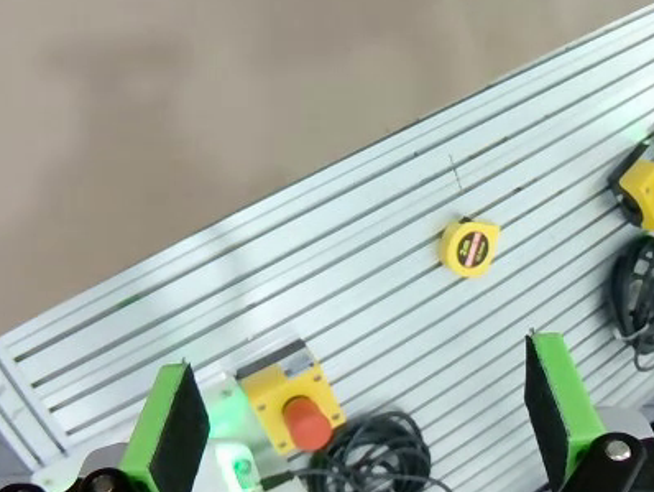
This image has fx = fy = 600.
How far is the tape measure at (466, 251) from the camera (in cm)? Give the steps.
True size ≈ 5.8 cm
Edges: (462, 275), (473, 221)
Size in pixels = √((473 - 462)² + (275 - 221)²) = 55 px
Depth = focal length × true size / size in pixels = 600 × 5.8 / 55 = 63.3 cm
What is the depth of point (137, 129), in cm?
35.4
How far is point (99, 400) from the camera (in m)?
0.514
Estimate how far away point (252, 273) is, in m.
0.550
